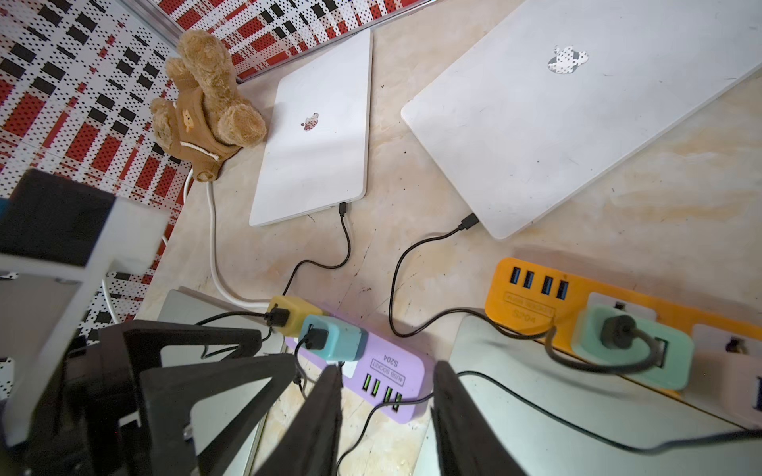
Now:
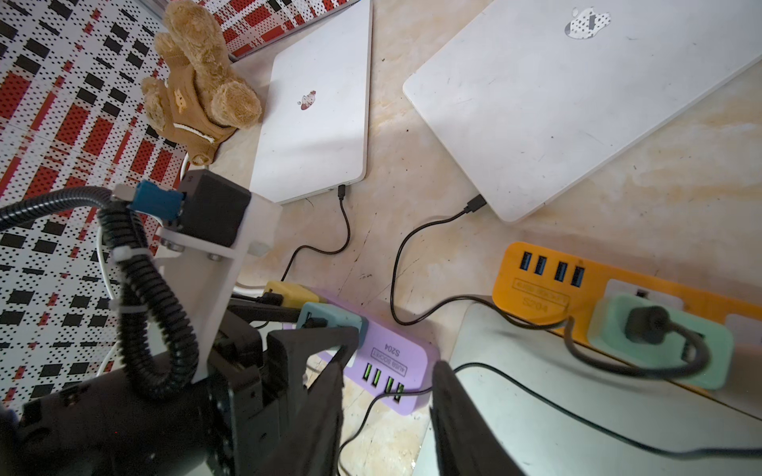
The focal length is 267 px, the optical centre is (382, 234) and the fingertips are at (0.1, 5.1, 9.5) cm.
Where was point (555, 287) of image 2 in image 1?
[542, 300]
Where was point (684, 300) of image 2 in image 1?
[657, 312]
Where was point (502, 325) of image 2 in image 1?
[494, 336]
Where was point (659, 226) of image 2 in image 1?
[636, 244]
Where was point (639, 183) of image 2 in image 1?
[617, 204]
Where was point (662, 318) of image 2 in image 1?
[629, 325]
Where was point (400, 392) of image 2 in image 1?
[399, 402]
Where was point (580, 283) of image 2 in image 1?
[564, 296]
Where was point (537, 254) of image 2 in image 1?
[525, 269]
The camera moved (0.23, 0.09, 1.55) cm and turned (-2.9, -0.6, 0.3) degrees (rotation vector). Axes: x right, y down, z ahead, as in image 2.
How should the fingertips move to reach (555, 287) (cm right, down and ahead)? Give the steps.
Same point in image 1: (542, 300)
Lens distortion: small
With the camera's turn undone = (542, 300) rotated by (2.9, 0.6, -0.3) degrees = (544, 285)
Parallax in x = 544 - 555 = -11 px
Pixels from centre = 544 - 382 = 162 px
Depth = (focal length * move right - pixels from centre * move ahead) / parallax = (267 * 0.23 - 162 * 1.55) / (-11) = (61.41 - 251.1) / (-11) = -189.69 / (-11) = 17.2 cm
Right of the camera ≈ 11.1 cm
Down from the camera ≈ 3.2 cm
Offset = (right, down, depth) - fingertips = (11.1, 3.2, 17.2) - (0.1, 5.1, 9.5) = (11.0, -1.9, 7.7) cm
If I closed now, would that point be between the fingertips? no
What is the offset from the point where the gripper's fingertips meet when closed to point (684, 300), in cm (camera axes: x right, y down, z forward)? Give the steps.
Same point in image 1: (657, 312)
Lens distortion: small
With the camera's turn undone = (657, 312) rotated by (2.9, 0.6, -0.3) degrees = (659, 297)
Parallax in x = 659 - 684 = -25 px
Pixels from centre = 659 - 382 = 277 px
Depth = (focal length * move right - pixels from centre * move ahead) / parallax = (267 * 0.23 - 277 * 1.55) / (-25) = (61.41 - 429.35) / (-25) = -367.94 / (-25) = 14.7 cm
Right of the camera ≈ 16.7 cm
Down from the camera ≈ 3.5 cm
Offset = (right, down, depth) - fingertips = (16.7, 3.5, 14.7) - (0.1, 5.1, 9.5) = (16.6, -1.6, 5.2) cm
If I closed now, would that point be between the fingertips? no
